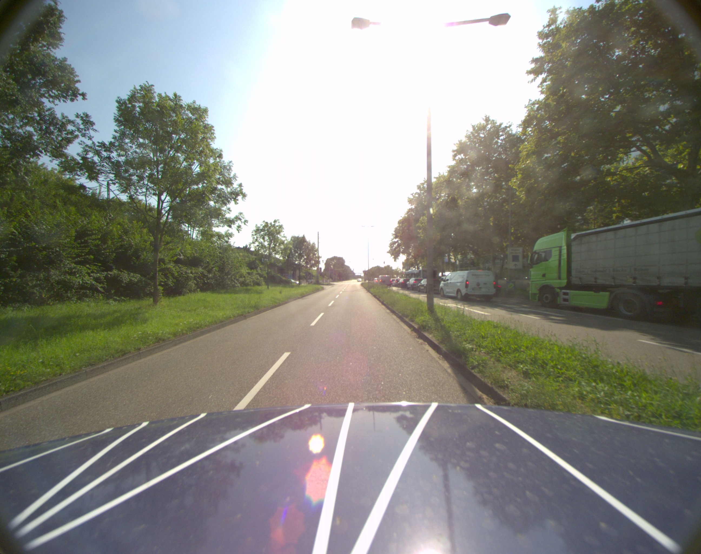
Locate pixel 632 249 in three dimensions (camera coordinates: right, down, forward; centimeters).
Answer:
(983, -105, 862)

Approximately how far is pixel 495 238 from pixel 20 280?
1198 inches

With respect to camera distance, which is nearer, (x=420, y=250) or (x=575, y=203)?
(x=575, y=203)

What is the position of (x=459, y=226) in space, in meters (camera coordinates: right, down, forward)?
(10.39, -5.18, 23.70)

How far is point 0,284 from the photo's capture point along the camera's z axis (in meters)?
8.05

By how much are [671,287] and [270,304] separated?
1581cm

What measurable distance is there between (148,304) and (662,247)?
2027cm

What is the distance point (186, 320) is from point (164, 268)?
6.62 metres

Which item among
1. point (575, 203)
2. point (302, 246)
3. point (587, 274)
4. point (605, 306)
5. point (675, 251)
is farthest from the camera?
point (302, 246)

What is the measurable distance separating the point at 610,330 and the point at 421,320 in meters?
5.64

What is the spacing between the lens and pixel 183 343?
645cm

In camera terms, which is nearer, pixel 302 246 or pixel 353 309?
pixel 353 309

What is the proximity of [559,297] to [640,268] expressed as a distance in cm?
340

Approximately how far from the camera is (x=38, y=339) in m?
5.93

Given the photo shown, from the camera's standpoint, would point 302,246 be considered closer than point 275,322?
No

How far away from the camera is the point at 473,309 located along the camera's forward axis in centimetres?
1195

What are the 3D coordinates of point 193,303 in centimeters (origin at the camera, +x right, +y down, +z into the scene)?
(-823, 122, 1276)

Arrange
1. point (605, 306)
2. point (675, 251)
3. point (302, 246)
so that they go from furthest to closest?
1. point (302, 246)
2. point (605, 306)
3. point (675, 251)

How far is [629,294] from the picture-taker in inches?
343

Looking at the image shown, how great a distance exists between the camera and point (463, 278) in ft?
50.5

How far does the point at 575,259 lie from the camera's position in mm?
10760

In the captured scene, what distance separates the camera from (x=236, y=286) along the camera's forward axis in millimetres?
23750

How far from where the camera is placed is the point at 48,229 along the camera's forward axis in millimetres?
11204
